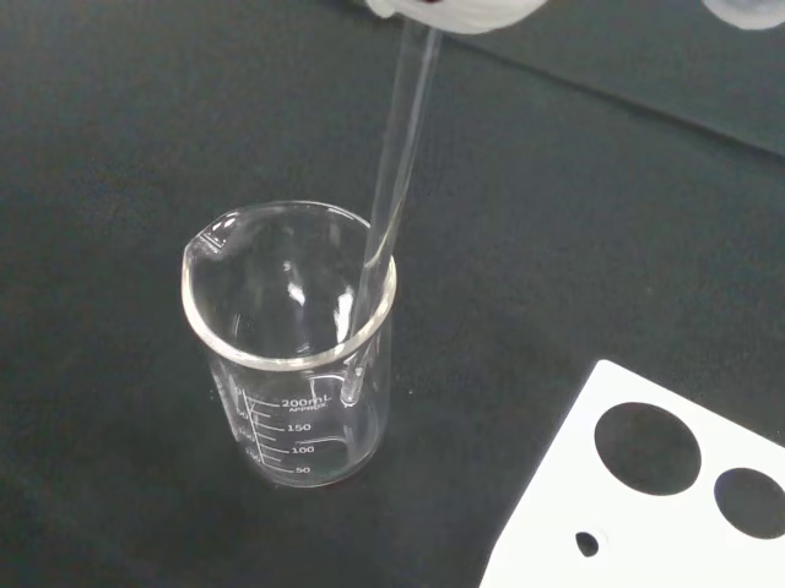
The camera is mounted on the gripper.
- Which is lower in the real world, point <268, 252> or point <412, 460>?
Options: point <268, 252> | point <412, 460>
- point <412, 460>
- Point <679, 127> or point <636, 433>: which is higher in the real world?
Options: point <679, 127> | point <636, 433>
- point <636, 433>
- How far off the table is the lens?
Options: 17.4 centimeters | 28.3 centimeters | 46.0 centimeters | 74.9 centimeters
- 28.3 centimeters
